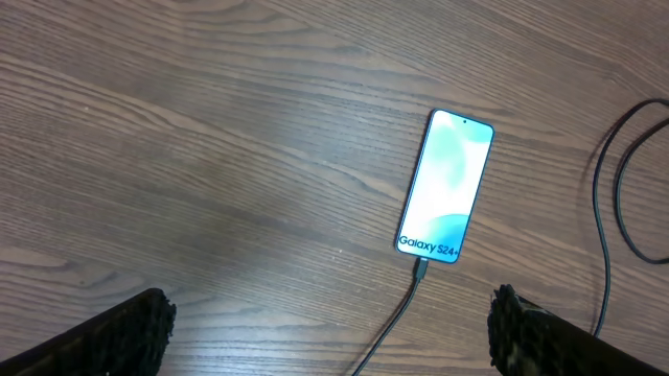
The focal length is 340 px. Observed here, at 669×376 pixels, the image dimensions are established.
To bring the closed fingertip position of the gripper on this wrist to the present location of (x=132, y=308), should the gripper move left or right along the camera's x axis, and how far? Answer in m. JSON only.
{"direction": "left", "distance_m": 0.047}

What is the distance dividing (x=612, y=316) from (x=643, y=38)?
1.136ft

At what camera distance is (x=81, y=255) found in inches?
12.28

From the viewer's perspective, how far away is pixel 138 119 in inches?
12.24

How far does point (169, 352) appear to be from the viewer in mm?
334

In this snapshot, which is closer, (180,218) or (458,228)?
(180,218)

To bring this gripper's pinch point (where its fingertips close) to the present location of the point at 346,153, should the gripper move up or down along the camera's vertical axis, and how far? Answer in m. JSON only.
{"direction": "up", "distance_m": 0.070}

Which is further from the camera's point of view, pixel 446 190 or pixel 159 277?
pixel 446 190

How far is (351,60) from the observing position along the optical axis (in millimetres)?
342

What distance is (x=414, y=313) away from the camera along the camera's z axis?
1.245 ft

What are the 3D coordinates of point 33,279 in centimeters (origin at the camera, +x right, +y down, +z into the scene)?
(-27.5, 8.3, 30.7)

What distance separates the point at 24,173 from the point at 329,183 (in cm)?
27.5

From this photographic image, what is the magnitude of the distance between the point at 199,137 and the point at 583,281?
1.568 ft

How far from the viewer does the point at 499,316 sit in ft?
0.312

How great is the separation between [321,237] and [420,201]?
0.112 metres

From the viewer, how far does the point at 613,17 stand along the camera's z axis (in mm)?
393

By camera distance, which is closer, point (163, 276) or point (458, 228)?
point (163, 276)

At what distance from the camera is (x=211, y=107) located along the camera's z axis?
32.2 cm

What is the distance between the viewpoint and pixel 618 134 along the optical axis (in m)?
0.408

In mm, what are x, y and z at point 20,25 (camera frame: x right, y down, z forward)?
(-269, -139, 288)

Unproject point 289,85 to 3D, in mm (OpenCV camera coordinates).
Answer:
(-46, -102, 333)

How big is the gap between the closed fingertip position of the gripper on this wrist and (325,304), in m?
0.279

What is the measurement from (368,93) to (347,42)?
0.179 ft

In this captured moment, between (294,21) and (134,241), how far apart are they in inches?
10.27

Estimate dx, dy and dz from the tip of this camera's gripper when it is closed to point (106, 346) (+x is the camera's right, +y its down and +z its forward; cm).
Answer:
(-4.7, -0.1, -2.5)
